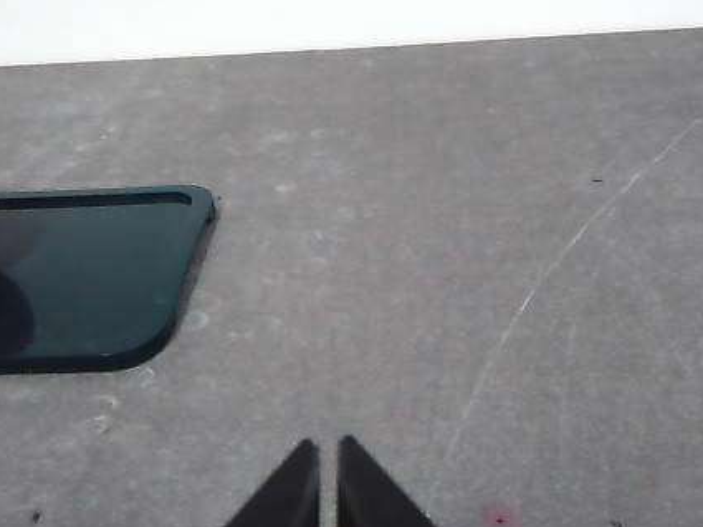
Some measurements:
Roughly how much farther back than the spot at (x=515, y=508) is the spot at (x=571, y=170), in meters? 0.207
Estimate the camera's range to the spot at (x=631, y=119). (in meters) 0.514
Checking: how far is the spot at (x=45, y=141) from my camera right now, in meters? 0.539
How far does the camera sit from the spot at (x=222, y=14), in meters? 0.670
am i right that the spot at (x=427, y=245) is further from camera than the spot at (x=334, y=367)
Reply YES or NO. YES.
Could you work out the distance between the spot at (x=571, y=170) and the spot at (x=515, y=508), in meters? 0.260
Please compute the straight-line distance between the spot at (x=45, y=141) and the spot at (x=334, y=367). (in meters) 0.339
